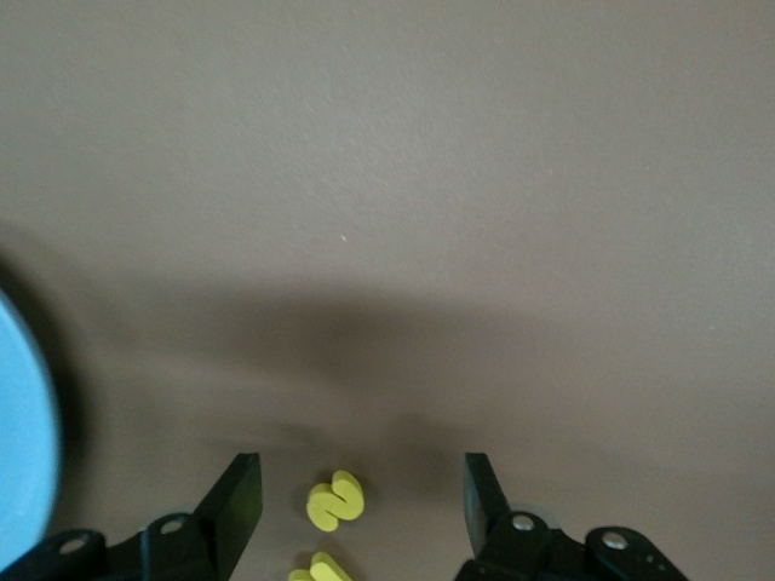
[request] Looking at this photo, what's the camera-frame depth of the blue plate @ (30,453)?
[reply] around 18.2 centimetres
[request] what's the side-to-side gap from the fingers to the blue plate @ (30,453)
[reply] 13.1 centimetres left
